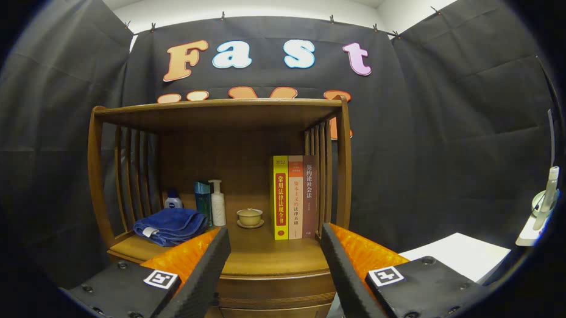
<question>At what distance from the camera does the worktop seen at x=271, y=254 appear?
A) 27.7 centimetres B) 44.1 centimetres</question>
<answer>B</answer>
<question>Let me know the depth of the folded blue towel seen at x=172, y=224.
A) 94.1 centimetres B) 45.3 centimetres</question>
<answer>B</answer>
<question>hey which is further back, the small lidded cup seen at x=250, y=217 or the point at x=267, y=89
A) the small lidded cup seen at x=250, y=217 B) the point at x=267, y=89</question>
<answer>B</answer>
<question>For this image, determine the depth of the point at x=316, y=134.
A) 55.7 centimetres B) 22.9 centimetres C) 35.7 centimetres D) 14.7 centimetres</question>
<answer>A</answer>
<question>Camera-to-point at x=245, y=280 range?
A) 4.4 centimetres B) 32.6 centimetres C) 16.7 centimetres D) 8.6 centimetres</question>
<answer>B</answer>
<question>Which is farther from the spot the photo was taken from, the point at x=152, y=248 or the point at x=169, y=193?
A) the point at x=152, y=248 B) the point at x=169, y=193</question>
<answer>B</answer>
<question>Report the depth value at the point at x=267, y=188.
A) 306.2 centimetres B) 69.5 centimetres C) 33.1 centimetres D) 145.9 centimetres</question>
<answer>B</answer>
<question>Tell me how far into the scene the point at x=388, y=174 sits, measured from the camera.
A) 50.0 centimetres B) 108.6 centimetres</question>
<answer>B</answer>
